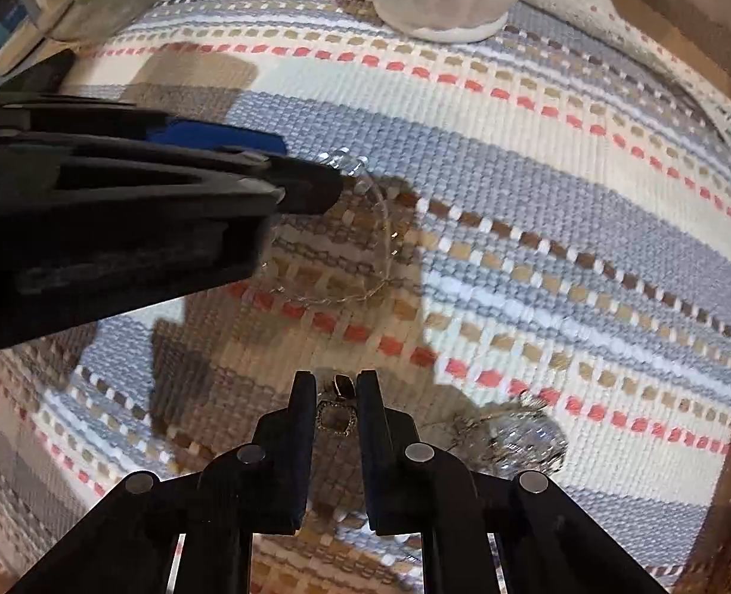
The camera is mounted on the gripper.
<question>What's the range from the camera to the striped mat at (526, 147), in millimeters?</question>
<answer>Approximately 142 mm</answer>
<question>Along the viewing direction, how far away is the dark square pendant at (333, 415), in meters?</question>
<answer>Approximately 0.131 m</answer>
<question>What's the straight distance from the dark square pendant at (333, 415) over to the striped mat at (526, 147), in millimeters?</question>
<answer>Approximately 137 mm</answer>
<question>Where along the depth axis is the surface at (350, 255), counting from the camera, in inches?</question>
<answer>Approximately 5.5 in</answer>
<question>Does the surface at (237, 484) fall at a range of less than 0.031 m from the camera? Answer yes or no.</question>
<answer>No</answer>
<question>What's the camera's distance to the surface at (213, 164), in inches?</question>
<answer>Approximately 2.7 in</answer>
